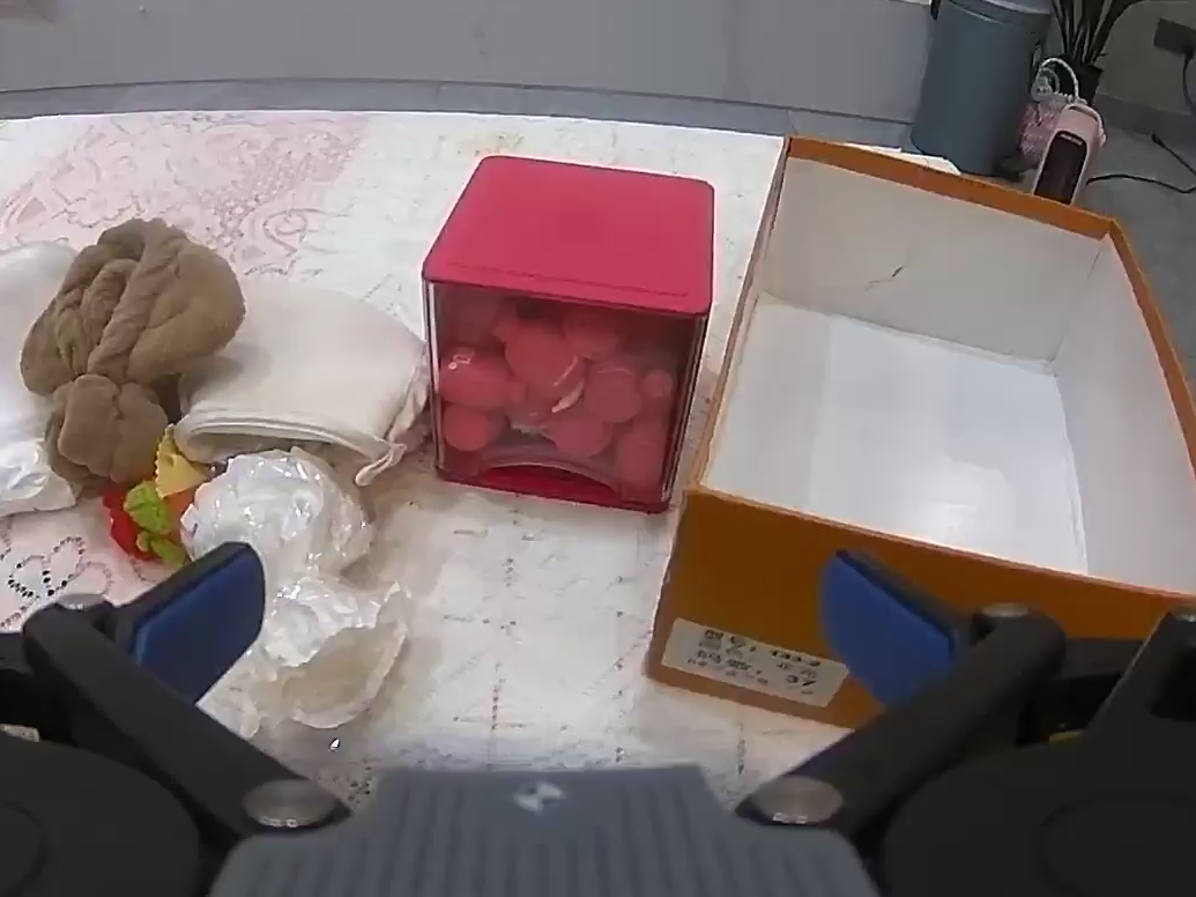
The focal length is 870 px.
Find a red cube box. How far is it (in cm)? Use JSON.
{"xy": [569, 280], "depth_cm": 34.0}
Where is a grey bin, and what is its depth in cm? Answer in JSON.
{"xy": [979, 66], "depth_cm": 153.1}
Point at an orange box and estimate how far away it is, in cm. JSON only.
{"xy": [953, 388], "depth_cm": 46.8}
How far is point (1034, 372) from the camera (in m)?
0.48
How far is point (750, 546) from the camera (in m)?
0.26
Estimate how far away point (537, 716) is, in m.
0.31
